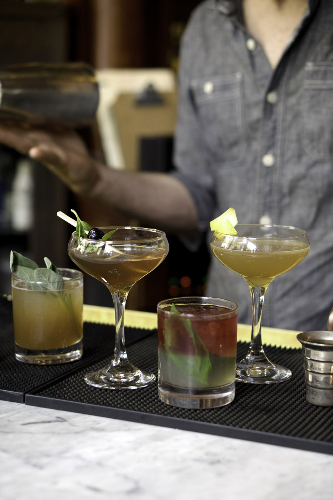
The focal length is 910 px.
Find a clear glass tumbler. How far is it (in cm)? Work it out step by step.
Pixel: (197, 351)
Edges: (196, 407), (197, 297)
Size in pixels = sqrt((197 - 196)^2 + (407 - 297)^2) = 110 px
Actual size: about 9.2 cm
Distance = focal length * actual size / size in pixels = 910 * 9.2 / 110 = 76.1 cm
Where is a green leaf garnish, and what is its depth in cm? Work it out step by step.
Pixel: (187, 361)
Edges: (170, 308), (206, 384)
Size in pixels = sqrt((206 - 170)^2 + (384 - 308)^2) = 84 px
Actual size: about 7.0 cm
Distance = focal length * actual size / size in pixels = 910 * 7.0 / 84 = 75.8 cm
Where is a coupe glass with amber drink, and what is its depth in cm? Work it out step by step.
Pixel: (119, 282)
Edges: (119, 387), (120, 227)
Size in pixels = sqrt((120 - 119)^2 + (387 - 227)^2) = 160 px
Actual size: about 14.6 cm
Distance = focal length * actual size / size in pixels = 910 * 14.6 / 160 = 83.0 cm
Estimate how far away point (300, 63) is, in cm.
125.6
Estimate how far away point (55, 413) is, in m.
0.767
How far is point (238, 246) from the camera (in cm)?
85.0
